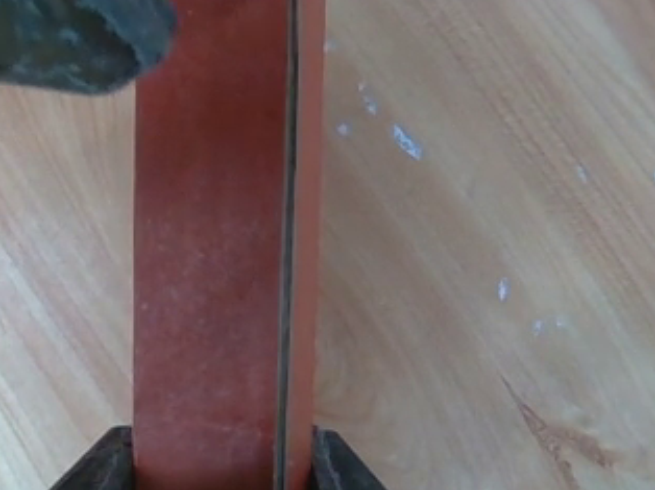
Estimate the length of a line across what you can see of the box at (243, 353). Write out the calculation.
True size ≈ 2.5 cm
Edges: (133, 350), (315, 355)
Apparent size = sqrt((315 - 133)^2 + (355 - 350)^2) = 182 px
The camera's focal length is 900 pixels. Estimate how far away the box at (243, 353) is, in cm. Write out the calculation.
Distance = focal length * true size / apparent size = 900 * 2.5 / 182 = 12.4 cm
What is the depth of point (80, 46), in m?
0.072
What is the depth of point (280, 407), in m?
0.118
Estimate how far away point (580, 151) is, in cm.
18.8
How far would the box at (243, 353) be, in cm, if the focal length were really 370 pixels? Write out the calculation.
Distance = focal length * true size / apparent size = 370 * 2.5 / 182 = 5.1 cm
